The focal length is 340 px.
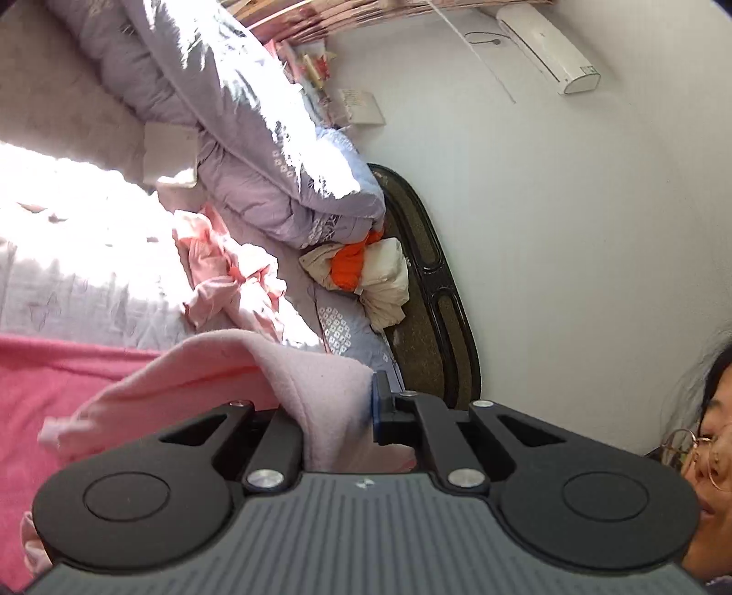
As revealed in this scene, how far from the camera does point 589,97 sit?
138.5 cm

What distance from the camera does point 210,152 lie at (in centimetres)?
72.0

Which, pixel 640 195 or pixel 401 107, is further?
pixel 401 107

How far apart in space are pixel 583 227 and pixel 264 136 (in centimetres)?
139.2

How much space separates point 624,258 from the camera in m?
1.256

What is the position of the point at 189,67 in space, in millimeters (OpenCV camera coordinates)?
(-376, -482, 524)

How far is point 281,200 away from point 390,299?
66.3 centimetres

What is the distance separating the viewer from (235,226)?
894 mm

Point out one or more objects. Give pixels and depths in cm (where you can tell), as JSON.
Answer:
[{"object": "dark headboard", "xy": [438, 311], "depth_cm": 153.7}, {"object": "bed", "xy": [92, 284], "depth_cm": 38.2}, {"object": "darker pink blanket", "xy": [68, 389]}]

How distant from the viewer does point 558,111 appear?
144.4cm

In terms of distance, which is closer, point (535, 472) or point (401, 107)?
point (535, 472)

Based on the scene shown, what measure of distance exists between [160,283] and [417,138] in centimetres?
155.6

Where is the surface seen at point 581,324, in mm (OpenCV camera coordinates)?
(949, 121, 1301)

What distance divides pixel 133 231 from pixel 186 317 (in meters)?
0.195

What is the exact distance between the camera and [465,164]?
5.182 feet

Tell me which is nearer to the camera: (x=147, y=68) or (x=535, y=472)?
(x=535, y=472)

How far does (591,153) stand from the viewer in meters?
1.358

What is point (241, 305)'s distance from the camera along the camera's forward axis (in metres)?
0.758
